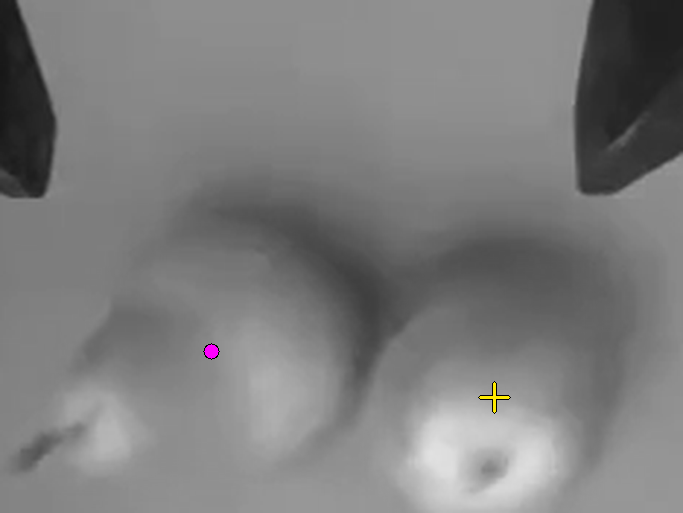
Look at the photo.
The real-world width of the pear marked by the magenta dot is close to 72 mm.
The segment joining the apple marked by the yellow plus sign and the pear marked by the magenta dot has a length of 73 mm.
